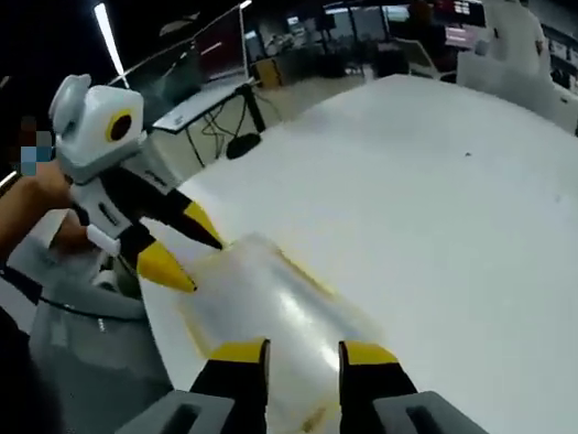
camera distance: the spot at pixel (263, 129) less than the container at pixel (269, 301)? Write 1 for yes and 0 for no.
0
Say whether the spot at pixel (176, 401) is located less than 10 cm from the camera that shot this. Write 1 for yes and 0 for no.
1
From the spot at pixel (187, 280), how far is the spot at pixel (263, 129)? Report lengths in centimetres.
about 79.1 cm
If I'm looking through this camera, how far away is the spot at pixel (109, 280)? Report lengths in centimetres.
about 52.3 cm
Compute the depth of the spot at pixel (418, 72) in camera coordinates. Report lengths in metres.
about 1.721 m
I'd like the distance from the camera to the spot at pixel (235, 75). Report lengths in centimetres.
about 57.4 cm
